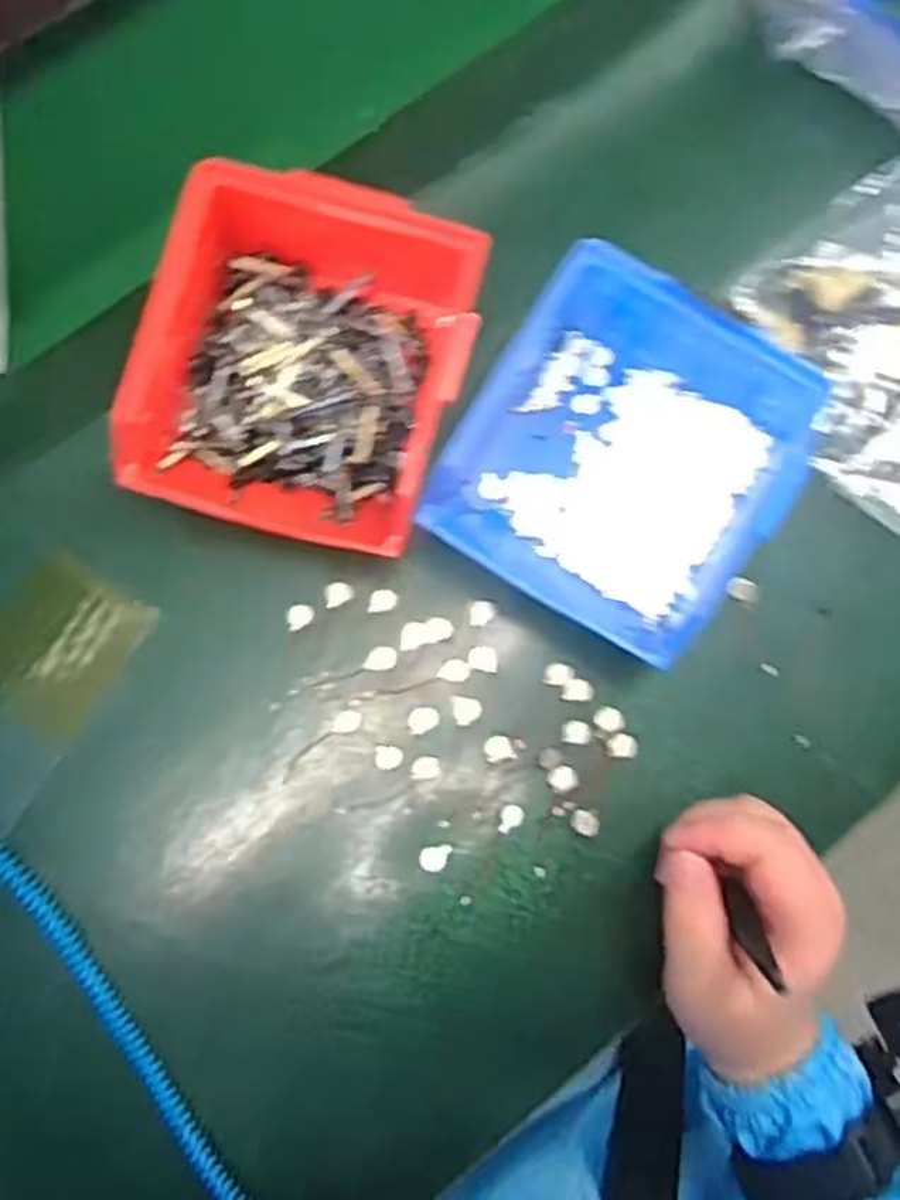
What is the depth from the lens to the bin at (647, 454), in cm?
40.7
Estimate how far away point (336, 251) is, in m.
0.372
